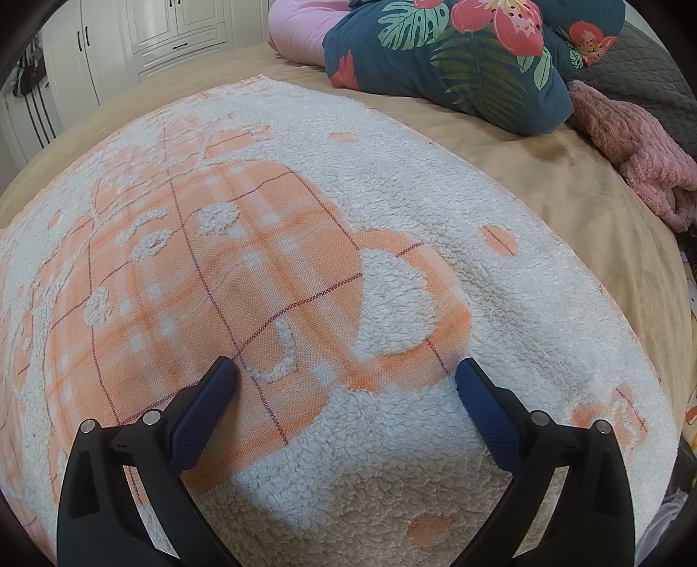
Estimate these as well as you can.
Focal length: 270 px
(1) How far back from the lens is point x=265, y=357? Reply in plain English.
Solution: That's 3.7 inches.
(2) Say how far point x=441, y=274 is from point x=252, y=137. Reply in plain English.
Solution: About 7.0 inches.
(3) What is the depth value of point x=441, y=274? Reply in plain English.
Solution: Close to 4.5 inches.
(4) which one is more distant point x=240, y=75 or point x=252, y=137
Reply in plain English.
Solution: Point x=240, y=75 is deeper.
(5) Depth of point x=494, y=148 from the viewer? Reply in plain English.
Solution: The depth is 7.8 inches.
(6) Between point x=374, y=404 and point x=339, y=287, what's closest to the camera? Reply in plain English.
Solution: Point x=374, y=404, I think.
